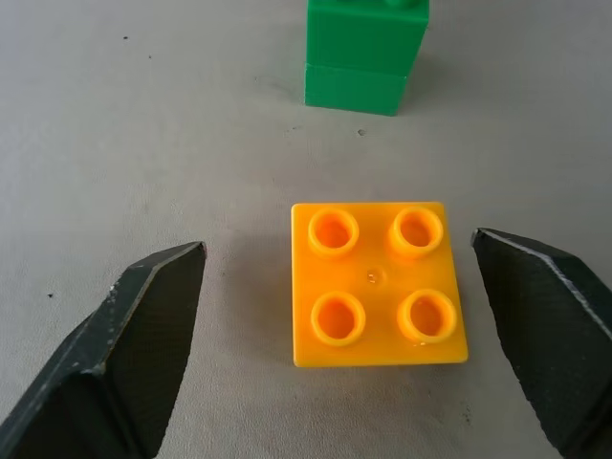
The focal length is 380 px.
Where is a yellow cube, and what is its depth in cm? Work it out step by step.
Location: (379, 284)
Opposite edges: (292, 285), (457, 283)
Size in the image = sqrt((457 - 292)**2 + (285 - 283)**2) = 165 px
Physical size ~ 3.8 cm
Depth = focal length * physical size / size in the image = 380 * 3.8 / 165 = 8.8 cm
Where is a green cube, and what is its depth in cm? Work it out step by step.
Location: (363, 54)
Opposite edges: (307, 38), (422, 38)
Size in the image = 422 - 307 = 115 px
Physical size ~ 3.1 cm
Depth = focal length * physical size / size in the image = 380 * 3.1 / 115 = 10.2 cm
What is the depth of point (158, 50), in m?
0.138
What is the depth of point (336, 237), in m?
0.090
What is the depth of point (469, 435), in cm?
9.2
